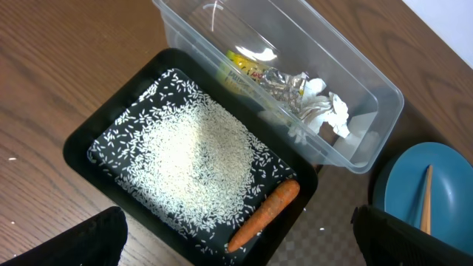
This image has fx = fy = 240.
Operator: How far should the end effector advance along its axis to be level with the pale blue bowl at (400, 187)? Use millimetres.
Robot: 246 millimetres
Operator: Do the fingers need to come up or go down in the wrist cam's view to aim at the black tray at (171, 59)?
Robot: up
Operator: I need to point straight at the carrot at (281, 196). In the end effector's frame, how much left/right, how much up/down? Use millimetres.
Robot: 59 millimetres to the right, 145 millimetres down
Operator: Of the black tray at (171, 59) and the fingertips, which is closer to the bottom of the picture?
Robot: the fingertips
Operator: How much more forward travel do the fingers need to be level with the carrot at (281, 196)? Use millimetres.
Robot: 180 millimetres
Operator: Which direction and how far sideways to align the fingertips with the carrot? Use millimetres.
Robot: 59 millimetres to the right
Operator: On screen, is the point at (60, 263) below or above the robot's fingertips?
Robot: below
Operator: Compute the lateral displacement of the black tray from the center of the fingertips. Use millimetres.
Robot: 89 millimetres to the left
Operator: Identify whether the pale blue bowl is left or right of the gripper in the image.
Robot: right
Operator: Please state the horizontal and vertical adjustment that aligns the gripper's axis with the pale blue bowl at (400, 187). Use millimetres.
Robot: 269 millimetres to the right, 182 millimetres down
